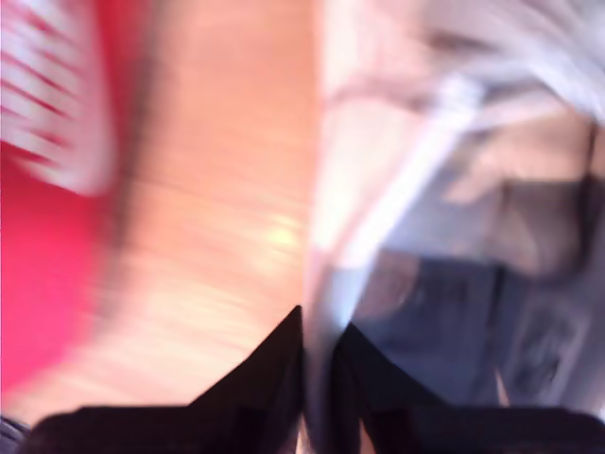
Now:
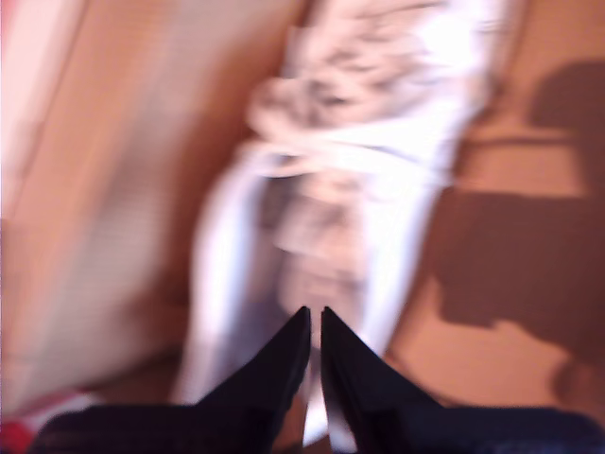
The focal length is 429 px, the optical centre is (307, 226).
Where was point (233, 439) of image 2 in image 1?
on the gripper
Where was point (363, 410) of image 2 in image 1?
on the gripper
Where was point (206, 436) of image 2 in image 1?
on the gripper
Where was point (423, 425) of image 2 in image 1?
on the gripper
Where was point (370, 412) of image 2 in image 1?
on the gripper
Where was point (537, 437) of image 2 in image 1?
on the gripper
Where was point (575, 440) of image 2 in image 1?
on the gripper
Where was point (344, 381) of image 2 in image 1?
on the gripper
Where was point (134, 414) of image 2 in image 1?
on the gripper
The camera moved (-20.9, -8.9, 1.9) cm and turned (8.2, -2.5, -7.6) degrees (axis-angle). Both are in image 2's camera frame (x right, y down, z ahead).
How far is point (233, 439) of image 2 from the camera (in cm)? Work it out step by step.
Match in image 1: it moves with the camera, so can't triangulate
Estimated depth ≈ 5.2 cm
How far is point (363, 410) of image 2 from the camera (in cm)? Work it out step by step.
Match in image 1: it moves with the camera, so can't triangulate
Estimated depth ≈ 7.6 cm
